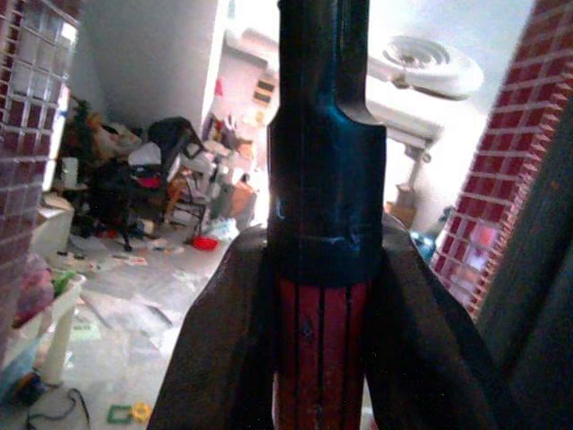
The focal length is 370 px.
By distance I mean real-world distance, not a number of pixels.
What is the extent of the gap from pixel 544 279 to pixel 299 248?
768 mm

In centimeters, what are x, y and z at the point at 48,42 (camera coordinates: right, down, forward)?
(-37.3, -26.4, 56.6)

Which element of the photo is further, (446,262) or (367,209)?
(446,262)

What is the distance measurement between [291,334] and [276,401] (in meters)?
0.016

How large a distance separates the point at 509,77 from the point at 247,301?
0.925 m

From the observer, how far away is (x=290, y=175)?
6.6cm

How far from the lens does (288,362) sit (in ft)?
0.246

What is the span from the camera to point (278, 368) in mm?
76

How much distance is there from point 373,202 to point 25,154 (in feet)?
2.269

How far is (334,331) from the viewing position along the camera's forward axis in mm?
72

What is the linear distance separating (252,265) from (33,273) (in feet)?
3.537

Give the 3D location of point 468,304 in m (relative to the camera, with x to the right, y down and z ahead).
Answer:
(0.361, 0.183, 0.732)

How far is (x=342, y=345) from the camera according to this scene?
0.243 ft

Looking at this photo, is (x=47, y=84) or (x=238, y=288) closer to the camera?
(x=238, y=288)

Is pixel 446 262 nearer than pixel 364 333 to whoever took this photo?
No

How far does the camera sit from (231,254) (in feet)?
0.252

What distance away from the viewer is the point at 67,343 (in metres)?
1.203

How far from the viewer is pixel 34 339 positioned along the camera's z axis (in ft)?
3.048

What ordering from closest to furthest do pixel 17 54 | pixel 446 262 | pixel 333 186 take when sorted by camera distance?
pixel 333 186
pixel 17 54
pixel 446 262

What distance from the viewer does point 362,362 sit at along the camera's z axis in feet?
0.258

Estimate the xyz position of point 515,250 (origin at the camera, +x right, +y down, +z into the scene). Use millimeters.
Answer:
(426, 70, 685)

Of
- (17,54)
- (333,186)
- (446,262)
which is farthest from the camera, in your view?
(446,262)
